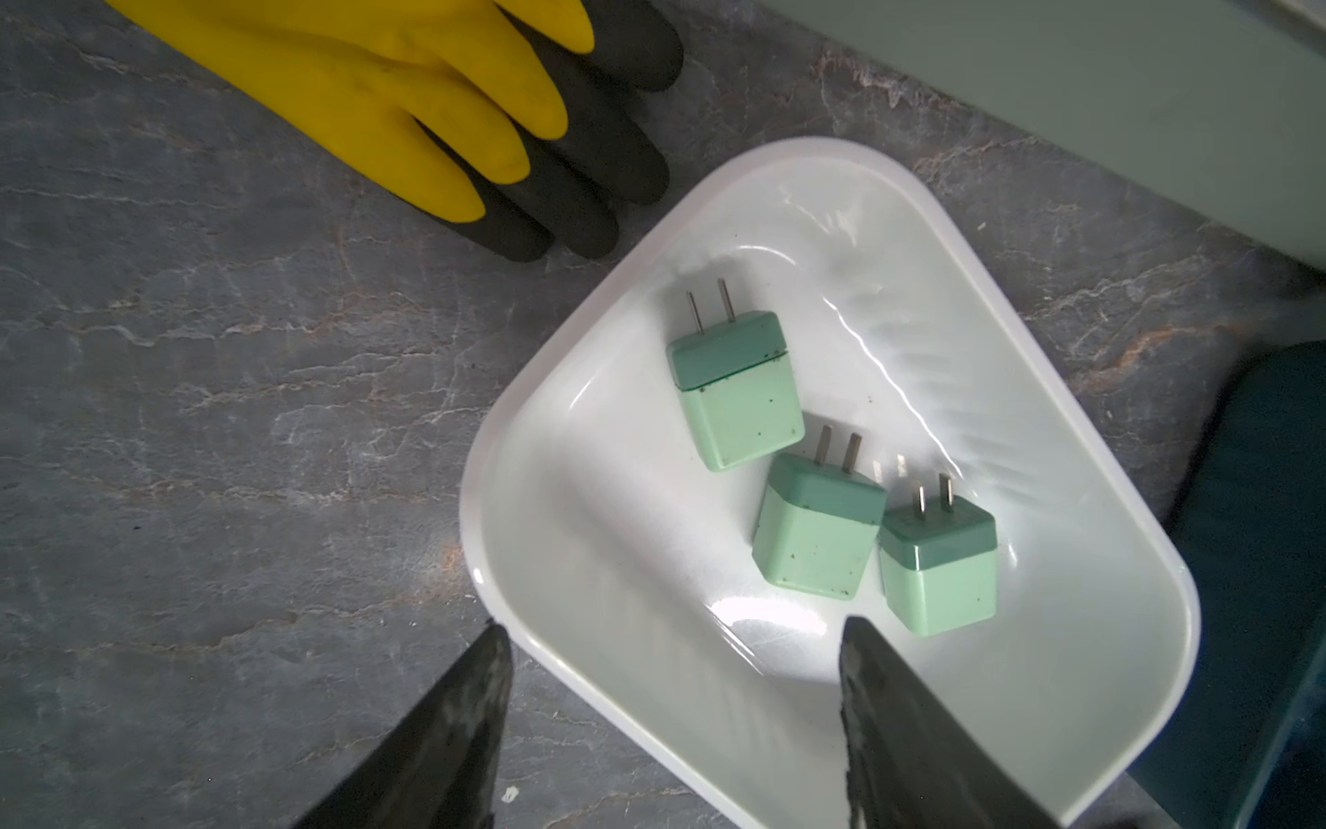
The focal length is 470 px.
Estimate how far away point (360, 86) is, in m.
0.140
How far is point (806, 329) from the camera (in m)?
0.191
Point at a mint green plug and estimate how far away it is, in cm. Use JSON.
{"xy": [936, 537], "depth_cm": 18.7}
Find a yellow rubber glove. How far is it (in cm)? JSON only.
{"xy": [356, 67], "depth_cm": 14.0}
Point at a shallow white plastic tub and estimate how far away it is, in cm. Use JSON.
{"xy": [605, 533], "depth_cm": 19.1}
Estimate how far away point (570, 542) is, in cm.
18.0
